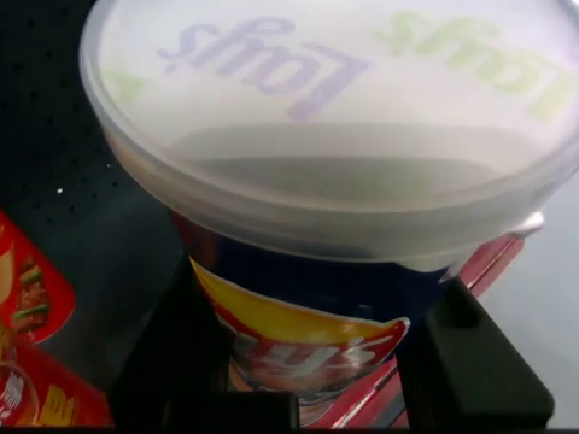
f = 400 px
Input: Point <31, 271> or point <46, 402>, which one's closer?
Options: point <46, 402> | point <31, 271>
Output: point <46, 402>
Input: Work out how far point <48, 377> is from the camera's viewpoint.
Options: 8.6 cm | 4.6 cm | 2.5 cm | 16.0 cm
Output: 16.0 cm
Input: Work out how far point <46, 402> is from point <48, 377>.
Output: 0.9 cm
Input: Tell me whether point <23, 94> is closer to the camera than point <9, 411>.
Options: Yes | No
Output: No
Input: Give me the depth of point <5, 56>.
Options: 30.1 cm | 19.8 cm | 45.7 cm | 13.0 cm
Output: 30.1 cm
Input: Estimate the camera's range to point <272, 362>.
Options: 12.8 cm | 7.9 cm | 33.8 cm | 20.8 cm
Output: 7.9 cm
Input: Report the point-to-point distance between point <272, 362> and point <5, 56>.
Options: 35.0 cm | 72.2 cm
Output: 35.0 cm
